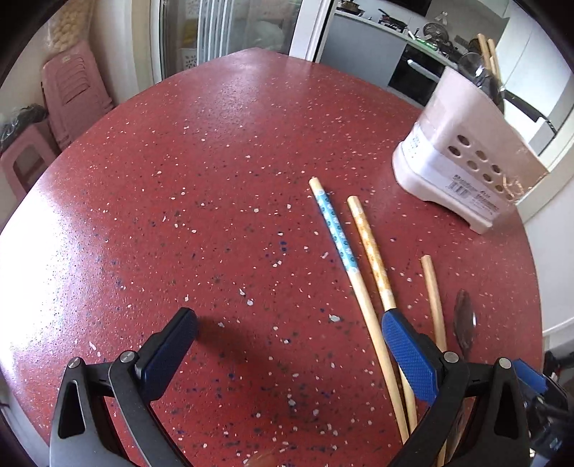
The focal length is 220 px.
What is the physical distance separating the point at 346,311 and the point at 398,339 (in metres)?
0.044

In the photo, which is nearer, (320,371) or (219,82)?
(320,371)

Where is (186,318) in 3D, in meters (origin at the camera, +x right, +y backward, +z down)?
(-0.050, -0.096, 0.035)

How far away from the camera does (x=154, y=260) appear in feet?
0.403

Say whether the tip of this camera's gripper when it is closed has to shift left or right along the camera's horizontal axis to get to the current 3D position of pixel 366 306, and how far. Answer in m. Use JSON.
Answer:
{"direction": "right", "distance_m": 0.048}

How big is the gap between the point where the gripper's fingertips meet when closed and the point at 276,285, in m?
0.013

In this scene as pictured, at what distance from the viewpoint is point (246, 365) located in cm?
10.6

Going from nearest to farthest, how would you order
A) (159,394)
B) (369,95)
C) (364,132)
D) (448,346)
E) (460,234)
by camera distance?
(159,394) → (448,346) → (460,234) → (364,132) → (369,95)

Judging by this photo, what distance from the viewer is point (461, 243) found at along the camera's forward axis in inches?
7.34

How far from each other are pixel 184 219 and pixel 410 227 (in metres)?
0.183

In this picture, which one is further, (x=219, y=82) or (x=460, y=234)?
(x=219, y=82)

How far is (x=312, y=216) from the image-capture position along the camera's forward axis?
16.1 centimetres

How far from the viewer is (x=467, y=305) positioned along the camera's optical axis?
0.143m

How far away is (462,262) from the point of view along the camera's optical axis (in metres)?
0.173

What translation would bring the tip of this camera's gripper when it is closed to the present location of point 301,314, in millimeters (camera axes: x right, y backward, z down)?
(7, 5, 6)

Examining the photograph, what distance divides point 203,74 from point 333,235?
35.2 centimetres

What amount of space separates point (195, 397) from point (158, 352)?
47mm

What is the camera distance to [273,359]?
0.363 ft

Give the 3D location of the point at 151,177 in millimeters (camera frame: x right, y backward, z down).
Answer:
(-115, -152, -57)

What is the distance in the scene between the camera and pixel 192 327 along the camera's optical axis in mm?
102

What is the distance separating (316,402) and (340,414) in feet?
0.058

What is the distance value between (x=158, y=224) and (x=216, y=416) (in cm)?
12.7

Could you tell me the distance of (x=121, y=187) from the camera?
14.3 cm

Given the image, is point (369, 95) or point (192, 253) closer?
point (192, 253)

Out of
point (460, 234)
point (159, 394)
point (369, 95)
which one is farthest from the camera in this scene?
point (369, 95)

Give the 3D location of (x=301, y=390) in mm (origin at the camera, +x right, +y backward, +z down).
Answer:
(7, -104, 80)

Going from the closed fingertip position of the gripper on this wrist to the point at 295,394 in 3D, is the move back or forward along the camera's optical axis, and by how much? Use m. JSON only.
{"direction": "back", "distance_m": 0.028}
